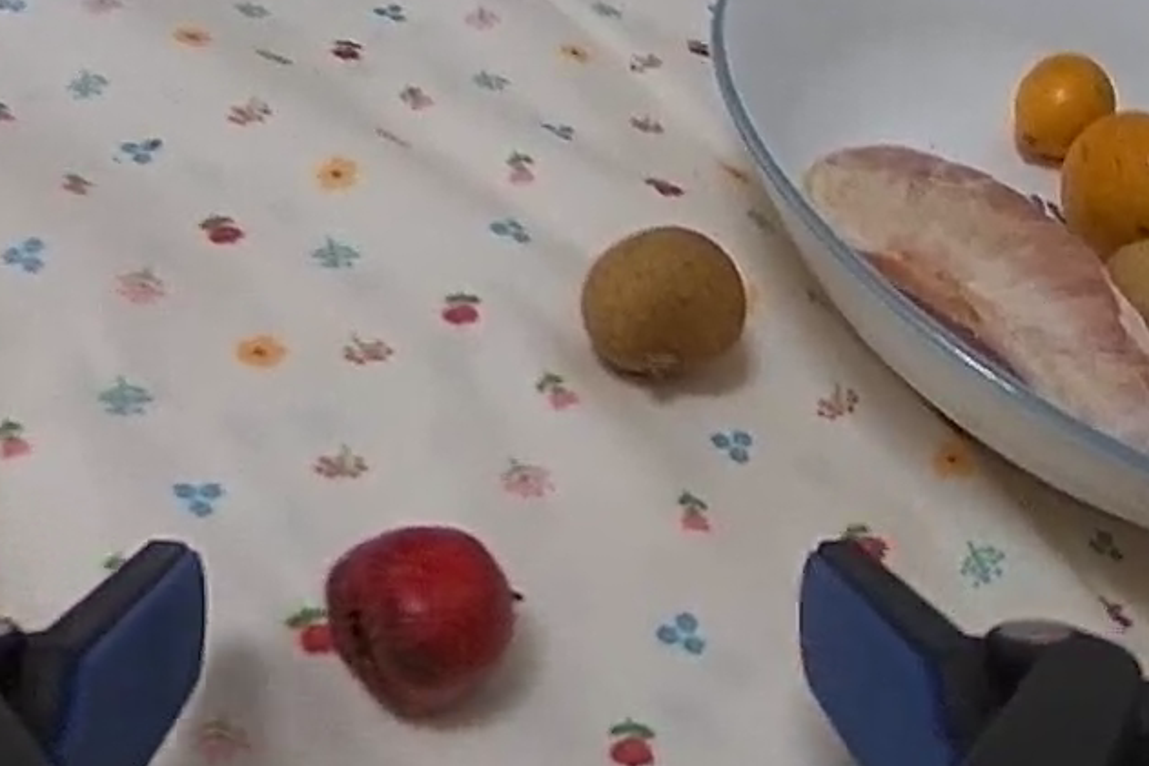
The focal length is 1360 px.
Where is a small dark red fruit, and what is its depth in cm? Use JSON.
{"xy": [419, 603], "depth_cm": 16.6}
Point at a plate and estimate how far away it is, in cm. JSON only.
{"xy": [905, 28], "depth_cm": 31.6}
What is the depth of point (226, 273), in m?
0.236
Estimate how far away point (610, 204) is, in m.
0.269
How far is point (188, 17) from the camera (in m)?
0.290
